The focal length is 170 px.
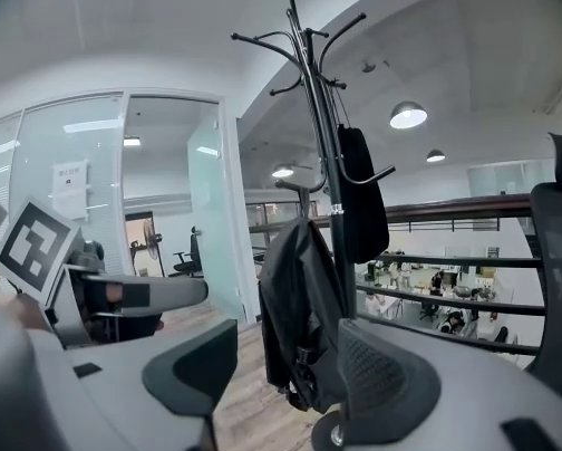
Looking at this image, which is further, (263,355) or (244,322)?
(244,322)

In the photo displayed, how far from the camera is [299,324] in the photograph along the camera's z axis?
0.867ft

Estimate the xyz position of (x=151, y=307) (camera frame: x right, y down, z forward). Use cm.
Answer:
(-10.4, 6.3, 10.6)

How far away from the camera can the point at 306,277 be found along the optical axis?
28.1 cm

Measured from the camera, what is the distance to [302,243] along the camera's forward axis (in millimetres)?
293

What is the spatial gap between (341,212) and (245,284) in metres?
1.419

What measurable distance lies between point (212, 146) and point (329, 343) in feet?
6.345

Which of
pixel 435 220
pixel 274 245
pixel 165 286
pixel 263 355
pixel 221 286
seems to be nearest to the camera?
pixel 165 286

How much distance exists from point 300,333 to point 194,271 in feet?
11.711

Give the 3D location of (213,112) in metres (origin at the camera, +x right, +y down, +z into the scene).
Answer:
(-0.725, -1.232, 1.599)

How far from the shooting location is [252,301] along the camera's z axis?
1580mm

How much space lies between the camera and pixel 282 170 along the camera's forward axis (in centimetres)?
385.3

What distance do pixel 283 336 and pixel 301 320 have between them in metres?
0.042

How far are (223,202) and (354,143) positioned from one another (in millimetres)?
1398

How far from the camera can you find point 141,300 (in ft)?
0.330

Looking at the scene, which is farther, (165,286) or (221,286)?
(221,286)

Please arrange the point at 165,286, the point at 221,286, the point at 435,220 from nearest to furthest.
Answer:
the point at 165,286 → the point at 435,220 → the point at 221,286

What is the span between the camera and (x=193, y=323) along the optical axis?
1.703m

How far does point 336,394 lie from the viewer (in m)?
0.225

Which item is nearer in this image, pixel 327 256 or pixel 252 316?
pixel 327 256

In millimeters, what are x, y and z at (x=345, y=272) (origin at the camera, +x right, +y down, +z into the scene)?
(144, 105, 354)

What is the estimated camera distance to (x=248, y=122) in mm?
1705

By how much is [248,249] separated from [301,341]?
4.517 ft
